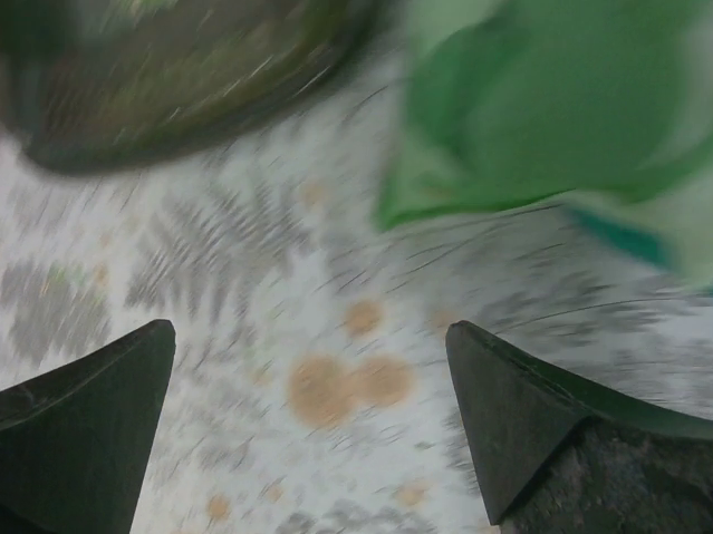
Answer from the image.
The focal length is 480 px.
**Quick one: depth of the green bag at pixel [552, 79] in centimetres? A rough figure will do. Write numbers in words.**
Nineteen centimetres

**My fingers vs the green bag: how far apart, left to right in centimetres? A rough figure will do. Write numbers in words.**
Ten centimetres to the right

